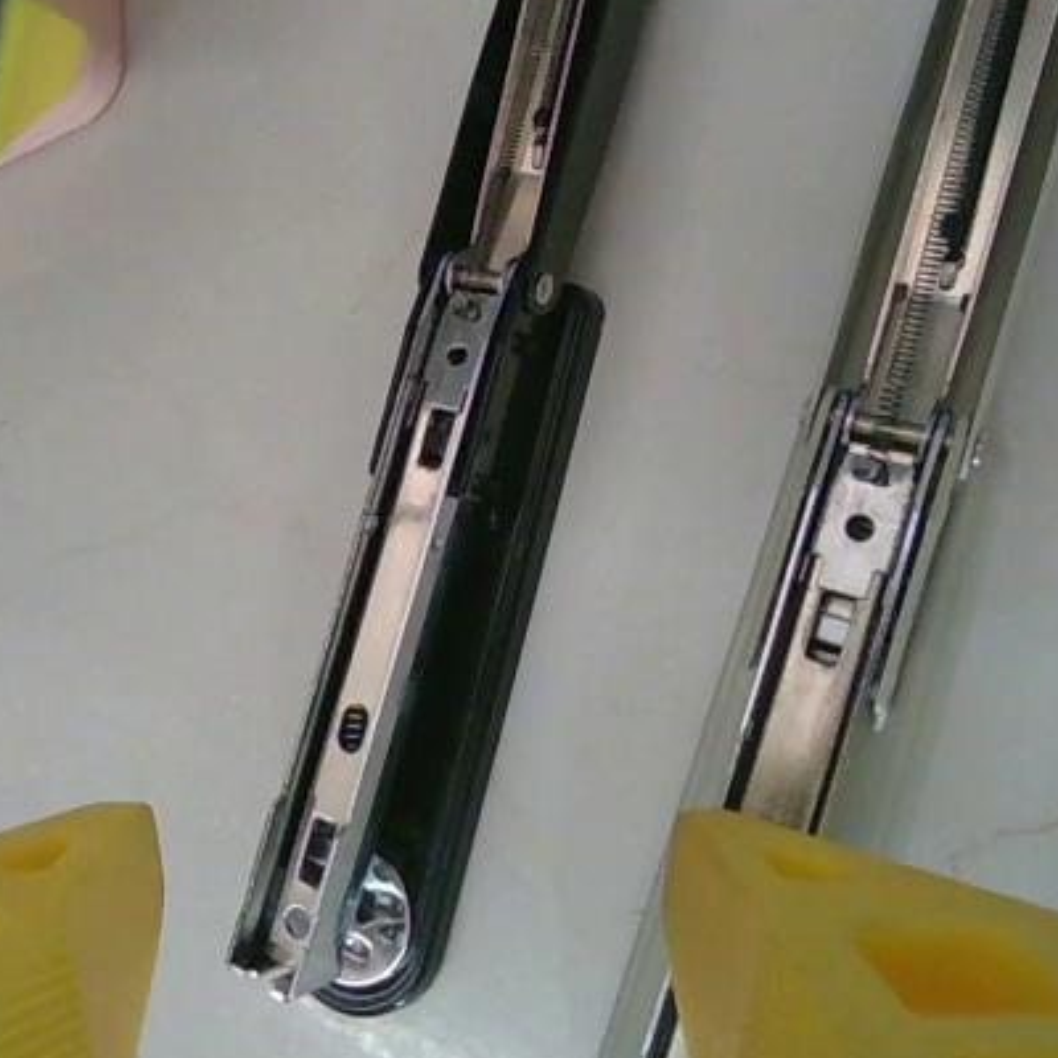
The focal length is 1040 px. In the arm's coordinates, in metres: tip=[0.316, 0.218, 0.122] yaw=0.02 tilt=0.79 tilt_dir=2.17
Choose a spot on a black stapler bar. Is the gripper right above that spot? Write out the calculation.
Black stapler bar: at (498, 538)
Spot straight below the gripper: (688, 764)
Gap right in the picture ≈ -0.034 m
Gap up in the picture ≈ 0.042 m
Picture right, in the arm's axes = (cos(yaw), sin(yaw)) = (cos(0.02), sin(0.02)) = (1.000, 0.020)
Picture up, in the arm's axes = (-sin(yaw), cos(yaw)) = (-0.020, 1.000)
Move = gap right × picture right + gap up × picture up = -0.034 × (1.000, 0.020) + 0.042 × (-0.020, 1.000) = (-0.035, 0.041) m
New position = tip + move = (0.316, 0.218) + (-0.035, 0.041) = (0.281, 0.259) m
Length of the move = √((-0.035)² + 0.041²) = 0.054 m
Lined up (within 0.02 m)? 0.054 ≥ 0.02, so no
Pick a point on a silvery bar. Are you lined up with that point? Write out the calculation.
Silvery bar: at (879, 511)
Spot straight below the gripper: (688, 764)
Gap right in the picture ≈ 0.035 m
Gap up in the picture ≈ 0.040 m
Picture right, in the arm's axes = (cos(yaw), sin(yaw)) = (cos(0.02), sin(0.02)) = (1.000, 0.020)
Picture up, in the arm's axes = (-sin(yaw), cos(yaw)) = (-0.020, 1.000)
Move = gap right × picture right + gap up × picture up = 0.035 × (1.000, 0.020) + 0.040 × (-0.020, 1.000) = (0.034, 0.041) m
New position = tip + move = (0.316, 0.218) + (0.034, 0.041) = (0.350, 0.259) m
Length of the move = √(0.034² + 0.041²) = 0.053 m
Lined up (within 0.02 m)? 0.053 ≥ 0.02, so no
